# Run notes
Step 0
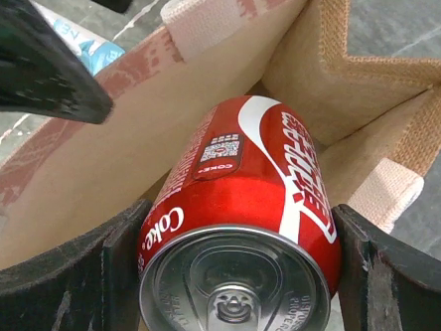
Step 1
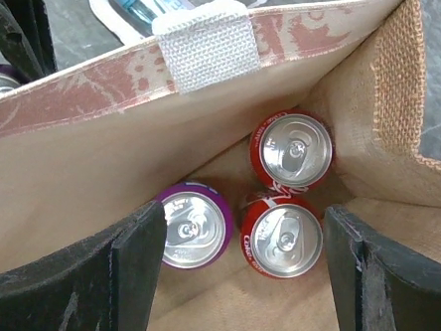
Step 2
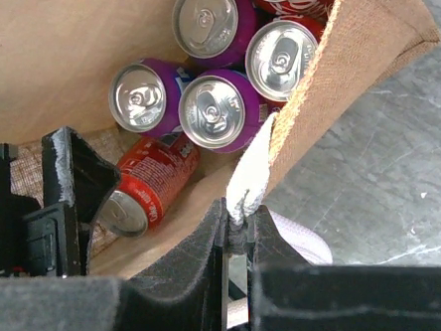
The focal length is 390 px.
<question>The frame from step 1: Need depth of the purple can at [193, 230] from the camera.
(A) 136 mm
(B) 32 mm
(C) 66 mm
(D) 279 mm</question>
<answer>D</answer>
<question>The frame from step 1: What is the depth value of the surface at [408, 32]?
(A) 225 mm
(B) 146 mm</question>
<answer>B</answer>
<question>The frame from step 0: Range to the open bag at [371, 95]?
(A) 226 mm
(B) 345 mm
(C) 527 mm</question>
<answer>A</answer>
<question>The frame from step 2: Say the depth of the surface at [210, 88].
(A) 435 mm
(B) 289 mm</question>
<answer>B</answer>
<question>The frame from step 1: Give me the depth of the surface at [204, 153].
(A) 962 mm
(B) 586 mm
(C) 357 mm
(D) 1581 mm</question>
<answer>C</answer>
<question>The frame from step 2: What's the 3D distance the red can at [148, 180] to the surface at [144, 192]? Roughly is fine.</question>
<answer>12 mm</answer>
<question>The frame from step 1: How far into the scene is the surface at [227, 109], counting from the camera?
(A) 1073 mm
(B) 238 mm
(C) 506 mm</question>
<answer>B</answer>
